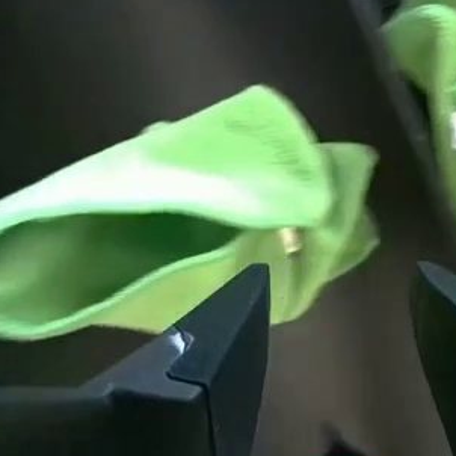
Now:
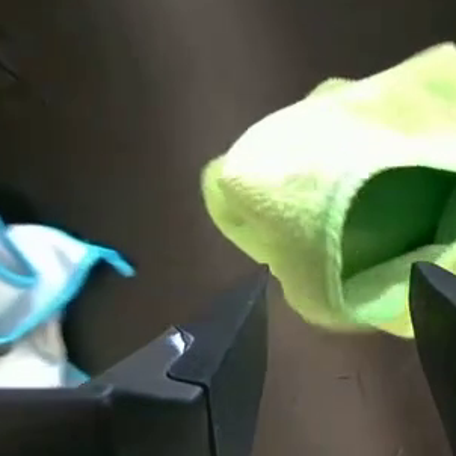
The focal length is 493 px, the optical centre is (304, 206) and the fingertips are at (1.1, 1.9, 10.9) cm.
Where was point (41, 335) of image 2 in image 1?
out of view
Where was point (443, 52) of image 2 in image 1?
[249, 93]
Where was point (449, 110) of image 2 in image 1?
[247, 143]
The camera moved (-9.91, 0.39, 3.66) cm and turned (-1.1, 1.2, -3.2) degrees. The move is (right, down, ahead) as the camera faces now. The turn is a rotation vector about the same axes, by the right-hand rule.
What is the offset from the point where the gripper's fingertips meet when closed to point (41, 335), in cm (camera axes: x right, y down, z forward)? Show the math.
Same point in image 1: out of view, so can't triangulate
Estimated depth ≈ 26.4 cm
Right of the camera ≈ -14.3 cm
Down from the camera ≈ 7.0 cm
From the fingertips = (right, down, depth) − fingertips = (-14.3, 7.0, 26.4) − (1.1, 1.9, 10.9) = (-15.4, 5.1, 15.5) cm
Between the fingers? no
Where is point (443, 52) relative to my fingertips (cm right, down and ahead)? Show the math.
Same point in image 1: (249, 93)
Lens distortion: small
Without the rotation = (249, 93) rotated by (1.1, -1.2, 3.2) degrees = (245, 79)
Shift in x = 245 − 443 = -198 px
Pixels from centre = 245 − 304 = -59 px
Depth = (focal length × move right − pixels from centre × move ahead) / shift = (493 × (-9.91) − (-59) × 3.66) / (-198) = (-4885.63 − (-215.94)) / (-198) = -4669.69 / (-198) = 23.6 cm
Right of the camera = (x − centre x) × depth / focal length = (443 − 304) × 23.6 / 493 = 6.7 cm
Down from the camera = (y − centre y) × depth / focal length = (52 − 206) × 23.6 / 493 = -7.4 cm
From the fingertips = (right, down, depth) − fingertips = (6.7, -7.4, 23.6) − (1.1, 1.9, 10.9) = (5.6, -9.3, 12.7) cm
Between the fingers? no
